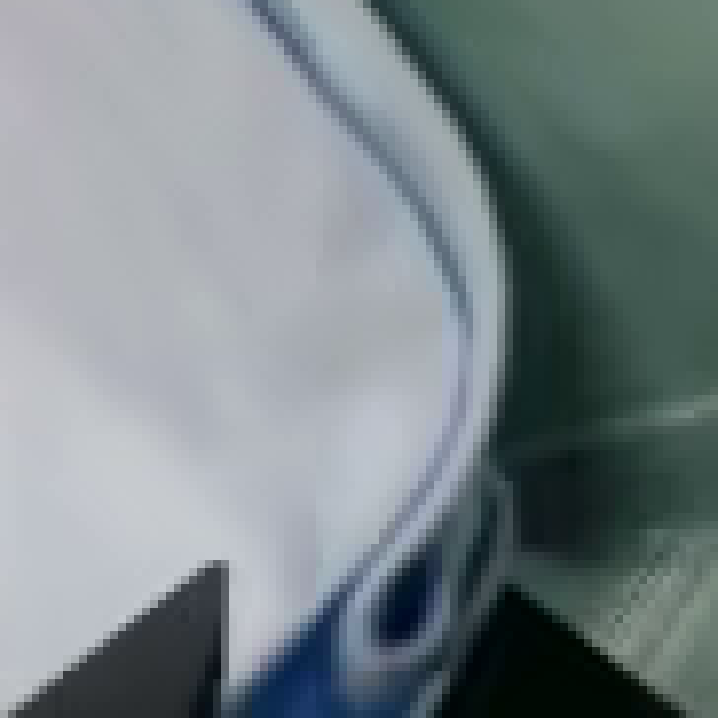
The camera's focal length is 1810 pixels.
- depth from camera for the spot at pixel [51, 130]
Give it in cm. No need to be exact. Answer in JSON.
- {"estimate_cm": 17}
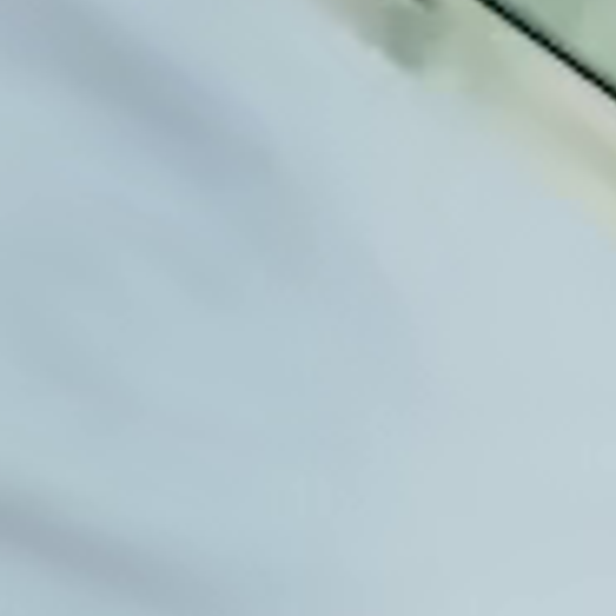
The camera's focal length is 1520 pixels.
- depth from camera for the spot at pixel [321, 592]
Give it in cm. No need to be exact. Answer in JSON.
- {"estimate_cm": 41}
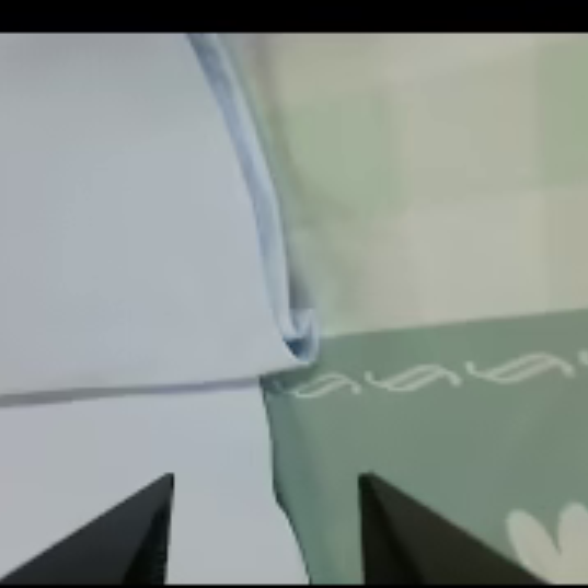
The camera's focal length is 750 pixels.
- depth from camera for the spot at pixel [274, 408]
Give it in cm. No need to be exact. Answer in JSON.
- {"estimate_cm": 30}
